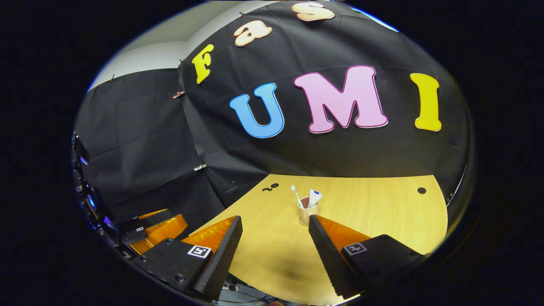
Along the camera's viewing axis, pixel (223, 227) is 11 centimetres out.
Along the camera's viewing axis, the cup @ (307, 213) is 46 centimetres out.
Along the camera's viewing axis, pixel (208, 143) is 101 centimetres out.
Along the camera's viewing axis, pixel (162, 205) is 79 centimetres out.
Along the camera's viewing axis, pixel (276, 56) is 45 centimetres out.
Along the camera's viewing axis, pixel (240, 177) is 109 centimetres out.
